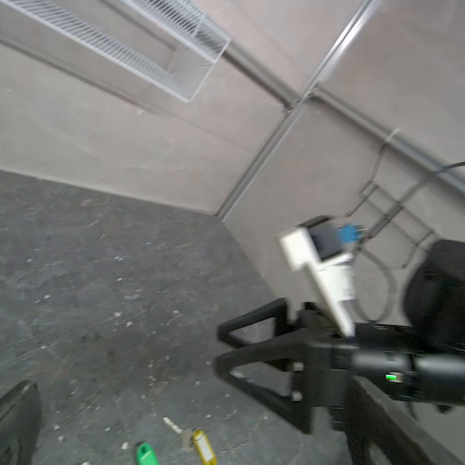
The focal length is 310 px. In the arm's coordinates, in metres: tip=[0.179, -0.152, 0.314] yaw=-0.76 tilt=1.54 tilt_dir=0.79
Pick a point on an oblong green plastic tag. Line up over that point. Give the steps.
Oblong green plastic tag: at (148, 463)
Where the gripper would land: below the image
Gap right in the image ≈ 0.122 m
Gap up in the image ≈ 0.136 m
Image right, in the arm's axes = (cos(yaw), sin(yaw)) = (cos(-0.76), sin(-0.76)) = (0.725, -0.689)
Image up, in the arm's axes = (-sin(yaw), cos(yaw)) = (0.689, 0.725)
Move = gap right * image right + gap up * image up = 0.122 * (0.725, -0.689) + 0.136 * (0.689, 0.725) = (0.182, 0.015) m
Target = tip + move = (0.179, -0.152) + (0.182, 0.015) = (0.361, -0.137) m
Length of the move = sqrt(0.182^2 + 0.015^2) = 0.183 m
Already lined up (within 0.02 m)? 0.183 >= 0.02, so no
